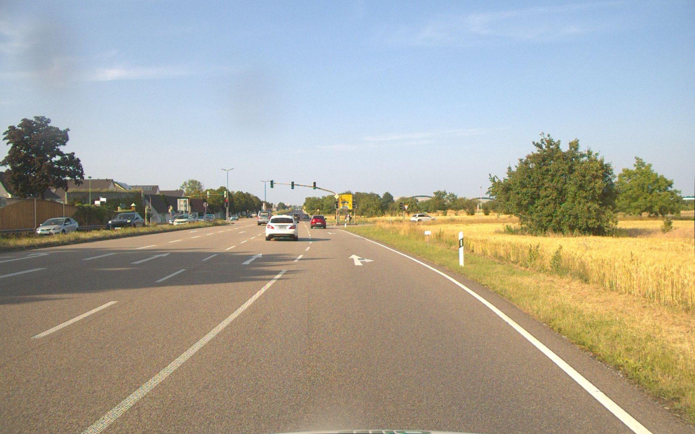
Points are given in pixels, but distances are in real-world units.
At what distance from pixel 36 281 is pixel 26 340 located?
6.58 meters

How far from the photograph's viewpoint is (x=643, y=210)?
75.6m

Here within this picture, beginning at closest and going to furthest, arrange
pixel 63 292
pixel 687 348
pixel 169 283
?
1. pixel 687 348
2. pixel 63 292
3. pixel 169 283

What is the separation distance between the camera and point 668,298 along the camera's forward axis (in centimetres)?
1102

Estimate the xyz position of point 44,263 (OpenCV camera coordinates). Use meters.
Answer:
(-9.00, 1.40, 17.05)

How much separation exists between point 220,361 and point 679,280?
8743 millimetres

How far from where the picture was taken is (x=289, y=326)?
26.4 feet

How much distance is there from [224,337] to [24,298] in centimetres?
518

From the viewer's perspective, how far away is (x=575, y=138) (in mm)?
32607

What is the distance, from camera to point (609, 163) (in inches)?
1322

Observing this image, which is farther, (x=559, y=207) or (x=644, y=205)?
(x=644, y=205)

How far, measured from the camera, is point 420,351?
668 centimetres

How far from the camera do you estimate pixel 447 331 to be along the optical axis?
25.7 ft

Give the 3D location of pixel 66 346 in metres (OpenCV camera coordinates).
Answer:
(-3.27, 1.45, 6.67)

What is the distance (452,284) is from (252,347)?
724 cm

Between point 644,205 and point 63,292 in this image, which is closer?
point 63,292

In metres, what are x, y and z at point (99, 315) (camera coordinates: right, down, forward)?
(-3.79, 1.46, 8.74)

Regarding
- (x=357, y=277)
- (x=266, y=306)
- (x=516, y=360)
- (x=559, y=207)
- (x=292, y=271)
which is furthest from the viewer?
(x=559, y=207)

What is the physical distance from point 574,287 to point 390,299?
4.66m

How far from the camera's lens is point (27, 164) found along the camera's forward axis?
61.6 m

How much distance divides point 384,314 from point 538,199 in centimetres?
2560

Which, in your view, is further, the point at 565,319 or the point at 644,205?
the point at 644,205

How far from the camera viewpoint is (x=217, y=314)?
8.88 metres
